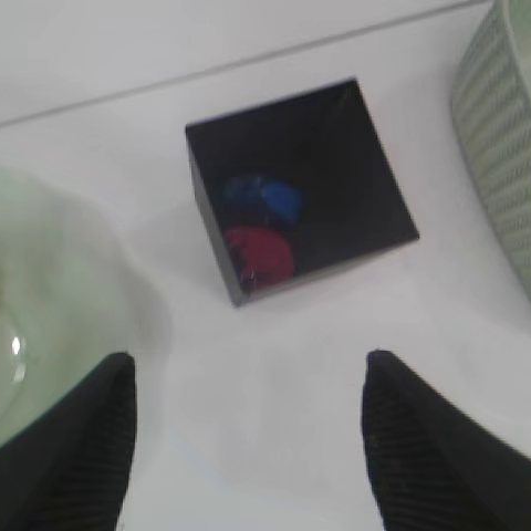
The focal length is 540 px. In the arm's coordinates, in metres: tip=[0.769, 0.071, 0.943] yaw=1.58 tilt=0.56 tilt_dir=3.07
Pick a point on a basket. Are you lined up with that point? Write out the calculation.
Basket: at (523, 89)
Going straight down, the gripper lands at: (228, 367)
Error right in the image ≈ 0.121 m
Error up in the image ≈ 0.121 m
Image right, in the arm's axes = (cos(yaw), sin(yaw)) = (cos(1.58), sin(1.58)) = (-0.009, 1.000)
Image up, in the arm's axes = (-sin(yaw), cos(yaw)) = (-1.000, -0.009)
Move = error right · image right + error up · image up = 0.121 · (-0.009, 1.000) + 0.121 · (-1.000, -0.009) = (-0.122, 0.120) m
Target = tip + move = (0.769, 0.071) + (-0.122, 0.120) = (0.647, 0.191) m
Distance to move = √((-0.122)² + 0.120²) = 0.171 m
Lined up (within 0.02 m)? 0.171 ≥ 0.02, so no
